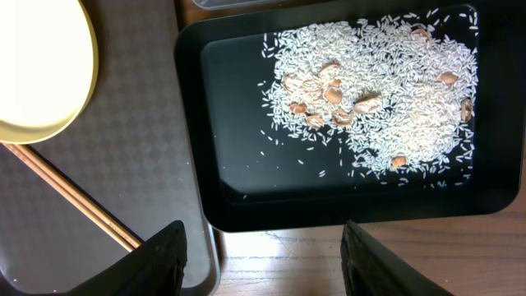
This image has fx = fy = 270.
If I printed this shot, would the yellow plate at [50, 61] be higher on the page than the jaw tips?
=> yes
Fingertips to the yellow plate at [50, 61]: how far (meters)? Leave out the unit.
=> 0.297
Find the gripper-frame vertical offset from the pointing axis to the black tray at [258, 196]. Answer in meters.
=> 0.094 down
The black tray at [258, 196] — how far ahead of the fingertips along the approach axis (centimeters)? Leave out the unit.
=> 16.2
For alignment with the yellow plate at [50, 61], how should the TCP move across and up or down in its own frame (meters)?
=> 0.212 to the left / 0.039 up
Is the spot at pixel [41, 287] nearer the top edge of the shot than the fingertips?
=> no
